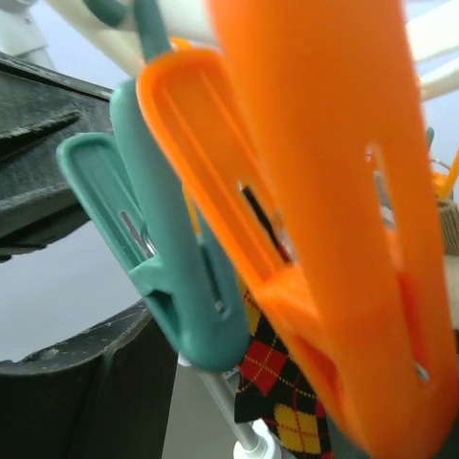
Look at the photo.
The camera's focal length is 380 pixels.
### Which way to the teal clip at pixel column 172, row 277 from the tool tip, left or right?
left

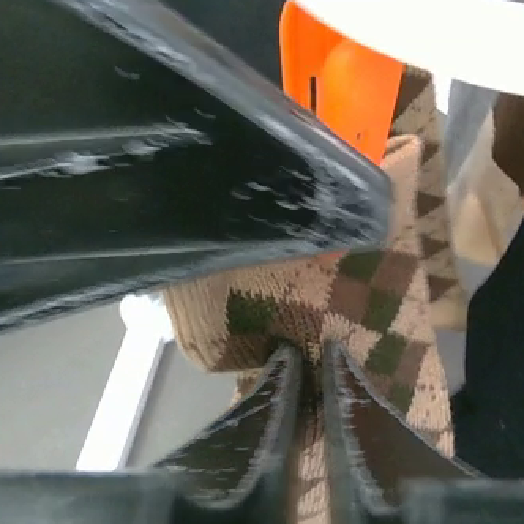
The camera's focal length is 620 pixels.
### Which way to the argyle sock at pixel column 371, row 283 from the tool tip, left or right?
right

